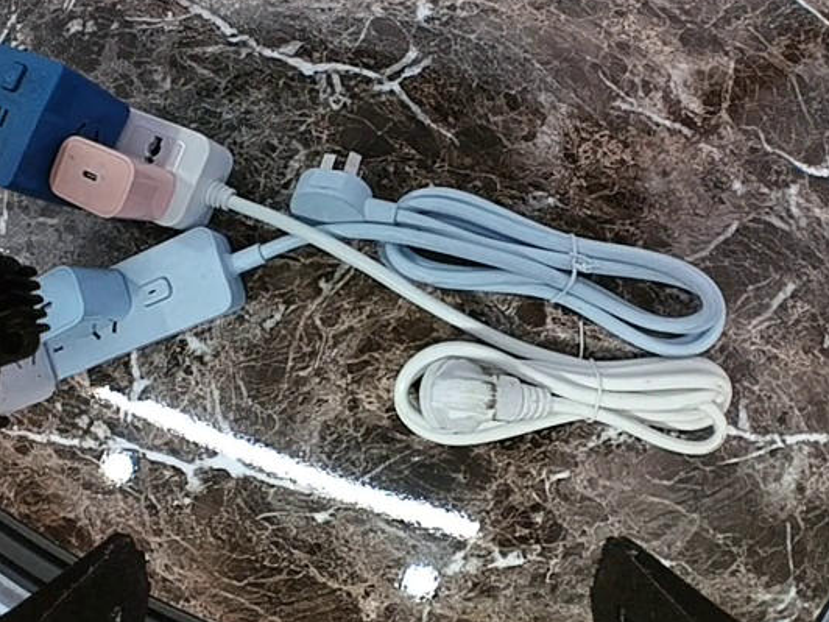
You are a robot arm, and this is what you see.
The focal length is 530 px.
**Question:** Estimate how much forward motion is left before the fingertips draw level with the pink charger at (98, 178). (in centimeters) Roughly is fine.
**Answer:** Something like 14 cm.

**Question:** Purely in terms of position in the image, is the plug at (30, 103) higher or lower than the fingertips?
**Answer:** In the image, the plug at (30, 103) appears higher than the fingertips.

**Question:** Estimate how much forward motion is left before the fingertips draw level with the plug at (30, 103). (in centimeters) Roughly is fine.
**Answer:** Something like 14 cm.

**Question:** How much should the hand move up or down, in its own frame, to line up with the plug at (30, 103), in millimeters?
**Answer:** Go 84 mm up.

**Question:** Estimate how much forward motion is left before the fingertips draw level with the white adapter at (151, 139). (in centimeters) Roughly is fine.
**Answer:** Something like 19 cm.

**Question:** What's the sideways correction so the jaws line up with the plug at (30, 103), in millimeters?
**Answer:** Probably 146 mm to the left.

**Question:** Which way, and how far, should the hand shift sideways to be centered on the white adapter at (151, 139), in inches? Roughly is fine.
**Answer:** Close to 4 in to the left.

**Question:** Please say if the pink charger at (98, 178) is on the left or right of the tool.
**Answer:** From what I can see, left.

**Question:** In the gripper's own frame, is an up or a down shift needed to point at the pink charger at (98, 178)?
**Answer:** Move the gripper up.

